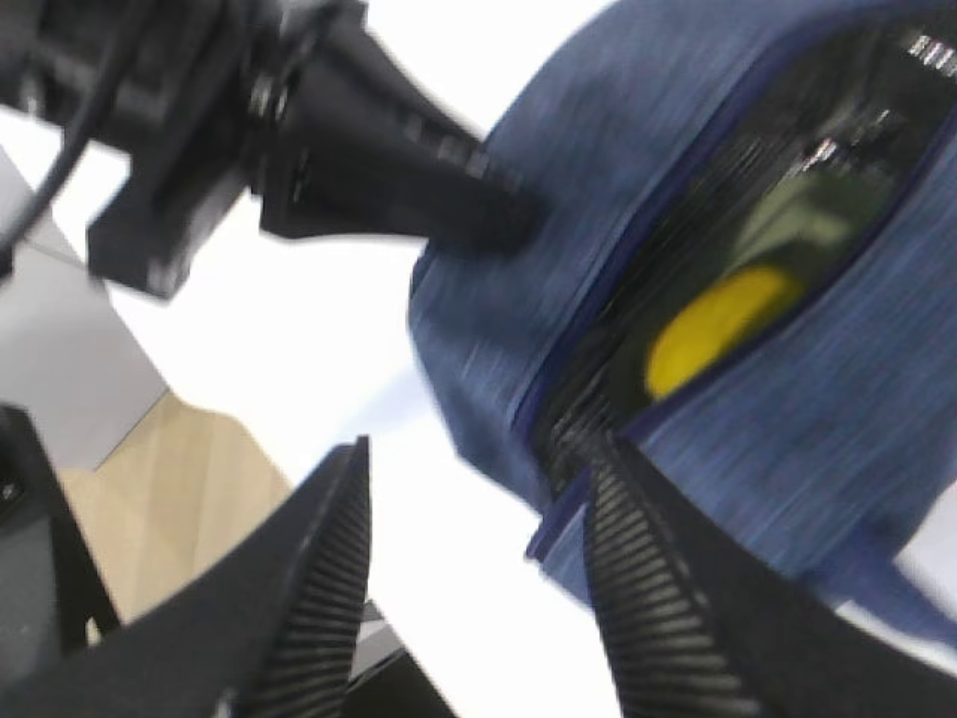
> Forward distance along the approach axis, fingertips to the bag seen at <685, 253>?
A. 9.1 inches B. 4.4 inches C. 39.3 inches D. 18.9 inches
B.
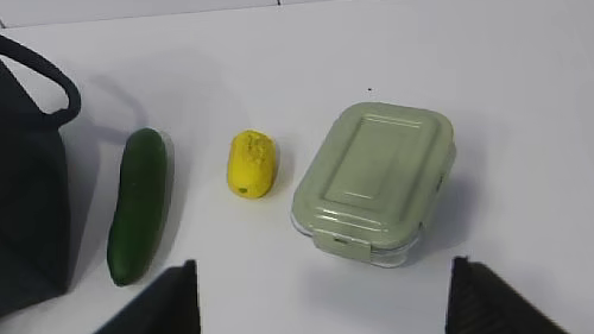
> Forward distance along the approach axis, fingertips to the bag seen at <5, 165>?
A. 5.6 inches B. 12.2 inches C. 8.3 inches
B.
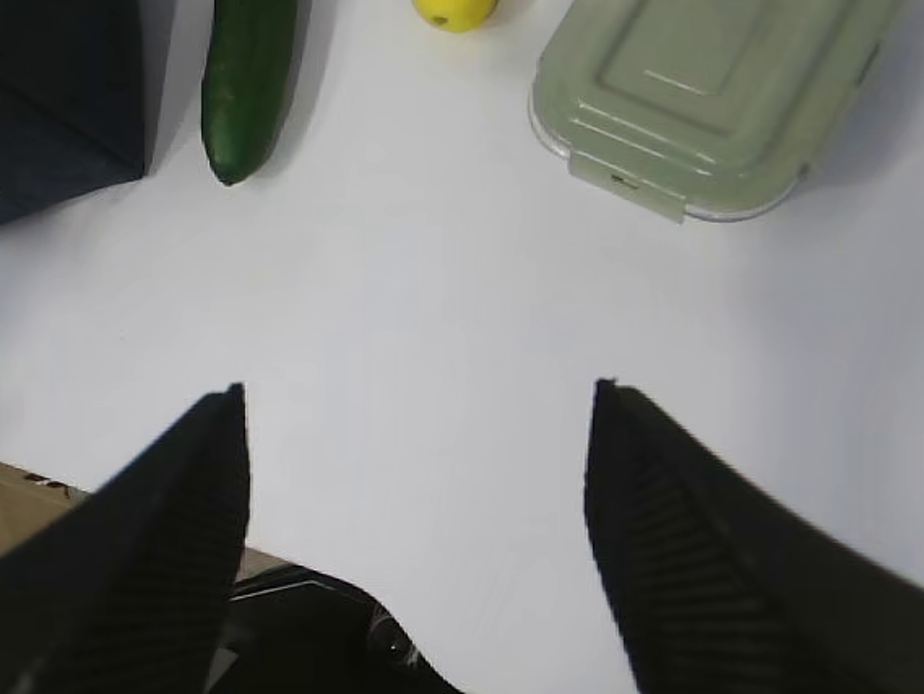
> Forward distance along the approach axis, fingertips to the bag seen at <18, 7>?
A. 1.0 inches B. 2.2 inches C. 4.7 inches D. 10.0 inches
D.
